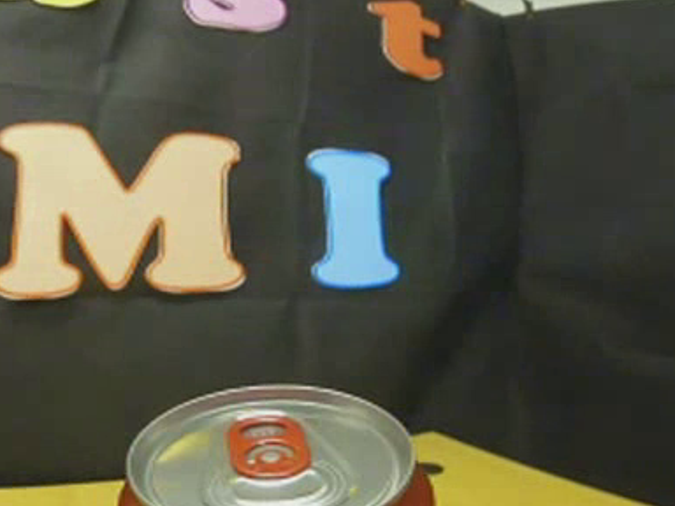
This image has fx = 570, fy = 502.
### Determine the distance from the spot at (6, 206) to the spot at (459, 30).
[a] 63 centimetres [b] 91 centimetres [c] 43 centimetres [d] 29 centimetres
b

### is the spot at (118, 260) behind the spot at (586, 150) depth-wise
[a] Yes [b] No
b

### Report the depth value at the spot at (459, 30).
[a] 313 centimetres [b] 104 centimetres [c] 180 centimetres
b

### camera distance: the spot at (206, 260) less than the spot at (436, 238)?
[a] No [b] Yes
b

